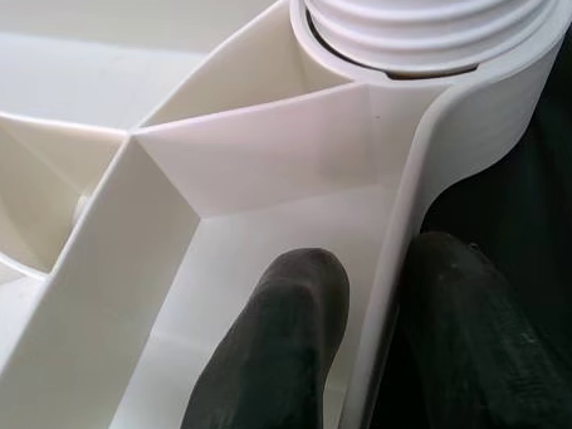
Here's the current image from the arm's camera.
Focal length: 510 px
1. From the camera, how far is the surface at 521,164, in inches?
5.1 inches.
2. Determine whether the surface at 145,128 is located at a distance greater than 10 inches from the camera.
No.
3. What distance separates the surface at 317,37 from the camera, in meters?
0.107 meters.
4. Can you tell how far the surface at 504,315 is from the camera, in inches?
2.5 inches.
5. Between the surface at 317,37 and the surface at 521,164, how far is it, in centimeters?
6.4 centimeters.
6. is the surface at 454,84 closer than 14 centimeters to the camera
Yes.
